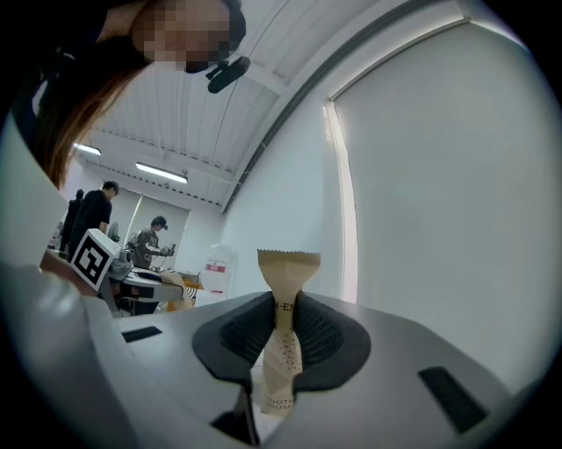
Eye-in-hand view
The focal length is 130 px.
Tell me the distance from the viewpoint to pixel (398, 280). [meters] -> Approximately 0.30 meters.
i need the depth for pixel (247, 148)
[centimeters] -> Approximately 202 centimeters.
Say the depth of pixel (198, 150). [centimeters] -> Approximately 207 centimeters.
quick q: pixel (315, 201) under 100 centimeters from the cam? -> Yes.
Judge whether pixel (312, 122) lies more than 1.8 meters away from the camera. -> No.
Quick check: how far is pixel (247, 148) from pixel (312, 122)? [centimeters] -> Approximately 159 centimeters.
